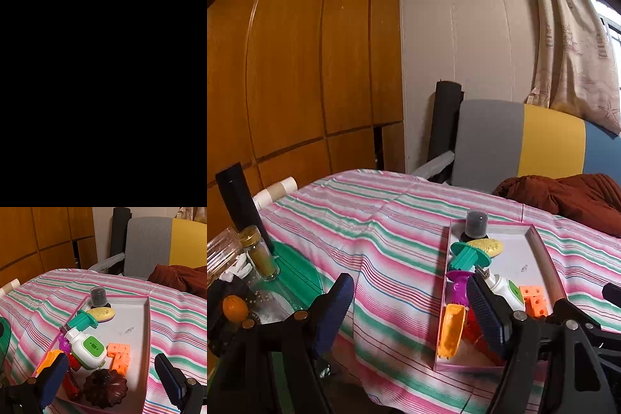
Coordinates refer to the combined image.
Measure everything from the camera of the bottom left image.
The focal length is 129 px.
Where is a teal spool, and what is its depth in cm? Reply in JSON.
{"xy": [83, 320], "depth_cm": 29.0}
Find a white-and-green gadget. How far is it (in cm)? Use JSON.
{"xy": [89, 350], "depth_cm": 19.7}
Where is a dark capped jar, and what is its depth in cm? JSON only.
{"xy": [98, 297], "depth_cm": 32.8}
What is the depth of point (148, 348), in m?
0.217
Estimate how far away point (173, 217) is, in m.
0.782
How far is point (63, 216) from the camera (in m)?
0.818
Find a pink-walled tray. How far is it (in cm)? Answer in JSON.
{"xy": [148, 331], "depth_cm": 25.6}
